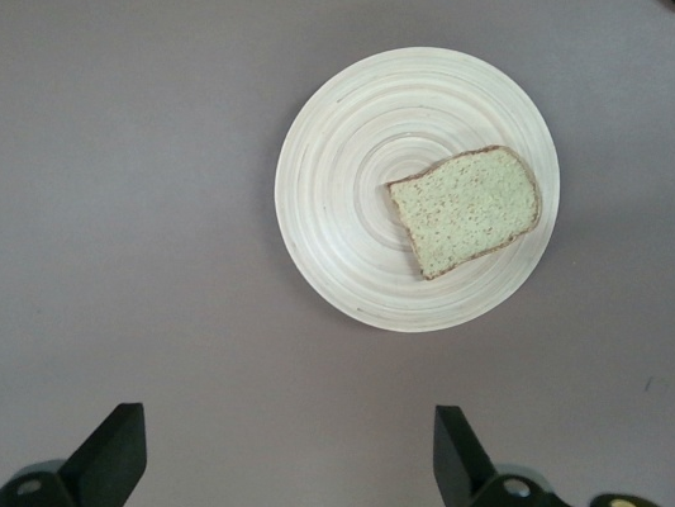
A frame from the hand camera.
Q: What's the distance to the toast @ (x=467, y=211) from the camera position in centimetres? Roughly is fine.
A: 54 centimetres
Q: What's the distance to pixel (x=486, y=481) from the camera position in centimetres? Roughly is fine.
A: 11 centimetres
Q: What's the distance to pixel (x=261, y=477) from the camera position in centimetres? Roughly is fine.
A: 63 centimetres
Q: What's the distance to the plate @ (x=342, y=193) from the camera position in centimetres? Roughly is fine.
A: 55 centimetres
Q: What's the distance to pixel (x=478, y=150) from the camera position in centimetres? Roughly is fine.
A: 54 centimetres
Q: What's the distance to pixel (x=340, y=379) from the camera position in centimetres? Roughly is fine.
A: 61 centimetres
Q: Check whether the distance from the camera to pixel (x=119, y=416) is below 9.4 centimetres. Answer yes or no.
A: No
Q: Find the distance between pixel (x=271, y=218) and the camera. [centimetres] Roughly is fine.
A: 58 centimetres
